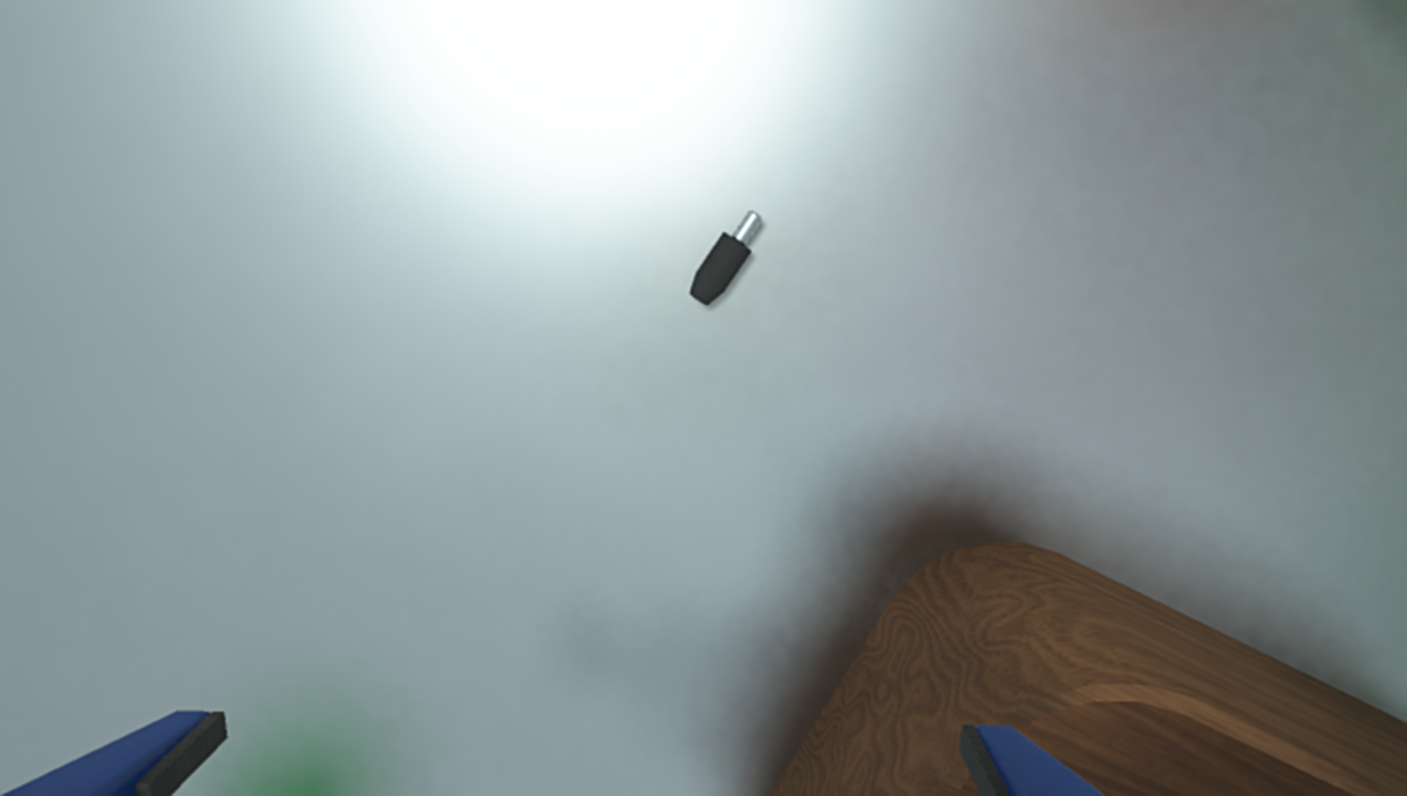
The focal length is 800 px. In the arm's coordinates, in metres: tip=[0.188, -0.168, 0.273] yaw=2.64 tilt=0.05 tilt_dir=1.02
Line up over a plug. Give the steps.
Plug: at (724, 261)
Going straight down, the gripper lands at: (667, 416)
Offset right in the image ≈ 0.020 m
Offset up in the image ≈ 0.057 m
Image right, in the arm's axes = (cos(yaw), sin(yaw)) = (cos(2.64), sin(2.64)) = (-0.877, 0.481)
Image up, in the arm's axes = (-sin(yaw), cos(yaw)) = (-0.481, -0.877)
Move = offset right × image right + offset up × image up = 0.020 × (-0.877, 0.481) + 0.057 × (-0.481, -0.877) = (-0.045, -0.040) m
Goal = tip + move = (0.188, -0.168) + (-0.045, -0.040) = (0.143, -0.208) m
Length of the move = √((-0.045)² + (-0.040)²) = 0.060 m
Lined up to begin with (within 0.02 m)? 0.060 ≥ 0.02, so no
